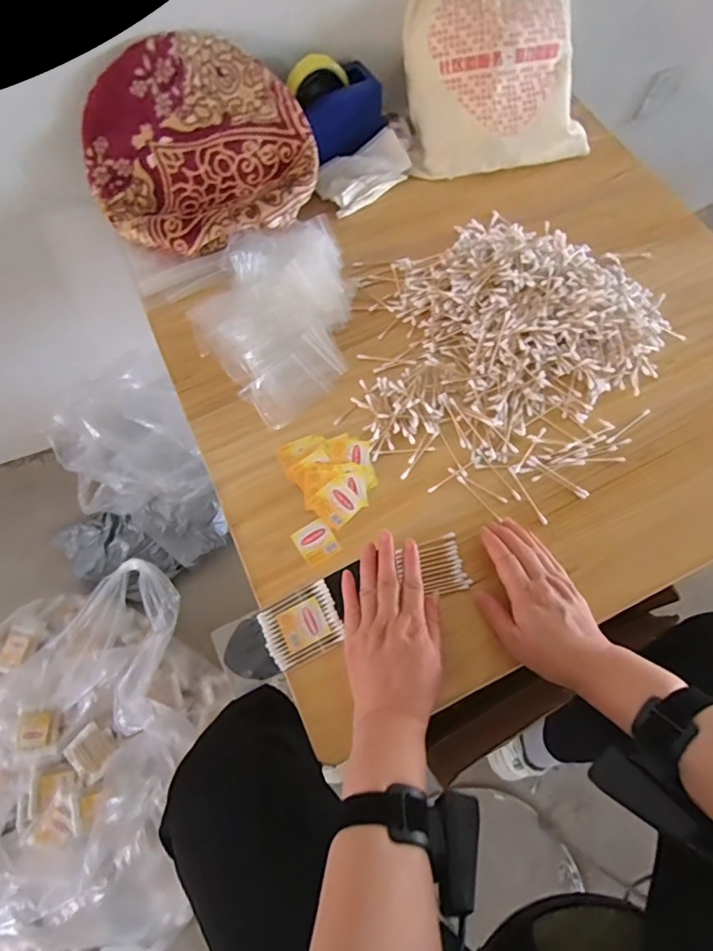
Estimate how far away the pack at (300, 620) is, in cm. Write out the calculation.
Endpoints: (266, 648), (337, 609)
Real size ~ 7.9 cm
Size in the image = sqrt((337 - 266)**2 + (648 - 609)**2) = 81 px
Focal length ~ 510 px
Distance from the camera = focal length * real size / size in the image = 510 * 7.9 / 81 = 49.7 cm
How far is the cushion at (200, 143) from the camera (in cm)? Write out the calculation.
Endpoints: (82, 146), (317, 146)
Real size ~ 29.3 cm
Size in the image = 317 - 82 = 235 px
Distance from the camera = focal length * real size / size in the image = 510 * 29.3 / 235 = 63.6 cm
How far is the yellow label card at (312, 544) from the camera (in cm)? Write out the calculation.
Endpoints: (298, 552), (333, 531)
Real size ~ 4.3 cm
Size in the image = sqrt((333 - 298)**2 + (552 - 531)**2) = 41 px
Distance from the camera = focal length * real size / size in the image = 510 * 4.3 / 41 = 53.5 cm
